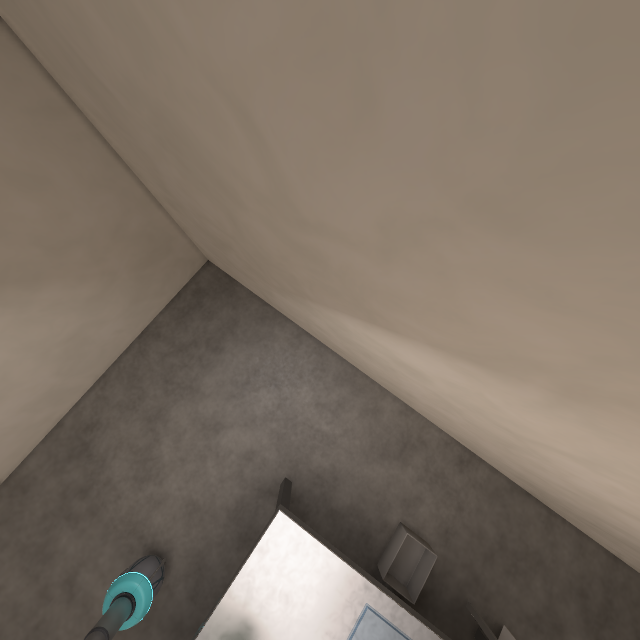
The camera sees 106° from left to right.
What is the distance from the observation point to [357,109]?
1.307 ft

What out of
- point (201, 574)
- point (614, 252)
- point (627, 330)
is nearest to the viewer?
point (614, 252)

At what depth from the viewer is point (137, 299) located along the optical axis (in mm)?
2360

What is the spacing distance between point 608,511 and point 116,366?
13.435 ft

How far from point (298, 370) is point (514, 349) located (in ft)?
7.399

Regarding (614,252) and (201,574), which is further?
(201,574)

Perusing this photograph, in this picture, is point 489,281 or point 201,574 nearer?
point 489,281

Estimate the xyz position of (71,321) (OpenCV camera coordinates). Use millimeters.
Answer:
(-1970, 12, 1917)

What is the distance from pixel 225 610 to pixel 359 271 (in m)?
2.289

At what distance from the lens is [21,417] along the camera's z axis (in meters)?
2.065

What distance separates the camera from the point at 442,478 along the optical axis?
2.601 meters

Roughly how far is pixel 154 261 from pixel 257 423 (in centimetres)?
189.9

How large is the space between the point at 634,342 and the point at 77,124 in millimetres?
2289

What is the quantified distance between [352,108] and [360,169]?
105 millimetres

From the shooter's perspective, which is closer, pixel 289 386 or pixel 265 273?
pixel 265 273

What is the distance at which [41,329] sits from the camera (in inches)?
69.21

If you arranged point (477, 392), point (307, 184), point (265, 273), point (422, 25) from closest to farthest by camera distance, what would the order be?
point (422, 25) → point (307, 184) → point (477, 392) → point (265, 273)

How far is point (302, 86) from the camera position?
0.423 metres

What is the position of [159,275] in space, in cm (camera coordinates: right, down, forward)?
(-160.2, -44.4, 241.3)

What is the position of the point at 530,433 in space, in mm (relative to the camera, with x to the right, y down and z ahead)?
(986, 532, 1133)

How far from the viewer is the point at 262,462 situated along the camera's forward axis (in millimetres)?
2514

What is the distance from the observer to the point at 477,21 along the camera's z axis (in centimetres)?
25.1

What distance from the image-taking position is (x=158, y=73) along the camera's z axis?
63.1cm
